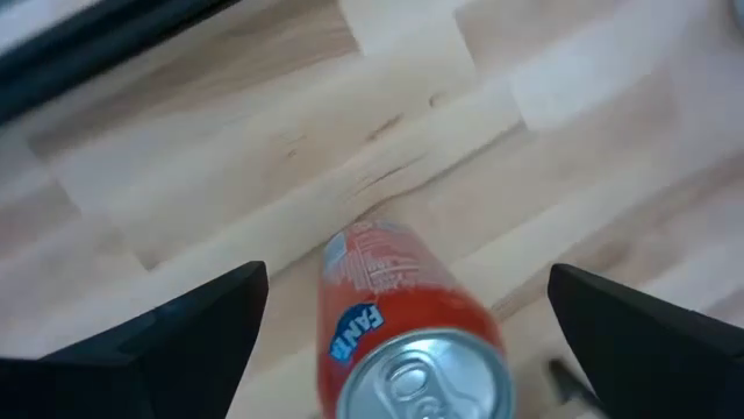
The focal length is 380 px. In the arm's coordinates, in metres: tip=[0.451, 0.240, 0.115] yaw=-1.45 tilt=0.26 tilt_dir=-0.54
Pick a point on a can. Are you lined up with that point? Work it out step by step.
Can: pixel (412, 364)
Spot straight below the gripper: (379, 239)
Error right in the picture: about -0.001 m
Error up in the picture: about -0.024 m
Picture right, in the arm's axes = (cos(yaw), sin(yaw)) = (cos(-1.45), sin(-1.45)) = (0.121, -0.993)
Picture up, in the arm's axes = (-sin(yaw), cos(yaw)) = (0.993, 0.121)
Move = error right * picture right + error up * picture up = -0.001 * (0.121, -0.993) + (-0.024) * (0.993, 0.121) = (-0.024, -0.002) m
Target = tip + move = (0.451, 0.240) + (-0.024, -0.002) = (0.427, 0.238) m
Distance to move = sqrt((-0.024)^2 + (-0.002)^2) = 0.024 m
Lined up (within 0.02 m)? 0.024 >= 0.02, so no
